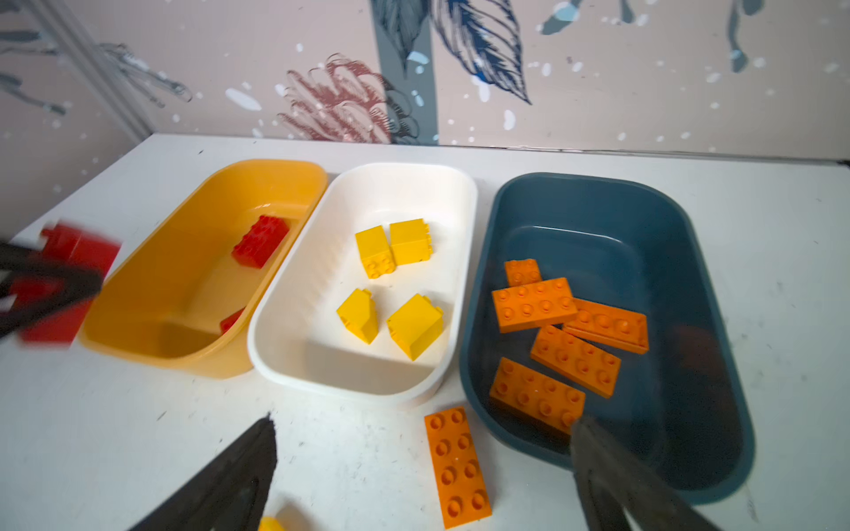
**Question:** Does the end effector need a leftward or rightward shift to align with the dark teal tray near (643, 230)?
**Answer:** Looks like right.

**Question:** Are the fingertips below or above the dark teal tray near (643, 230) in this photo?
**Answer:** In the photo, the fingertips are below the dark teal tray near (643, 230).

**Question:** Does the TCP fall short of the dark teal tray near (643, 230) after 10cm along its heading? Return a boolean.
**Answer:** True

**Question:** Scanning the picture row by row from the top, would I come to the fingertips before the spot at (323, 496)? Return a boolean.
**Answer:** True.

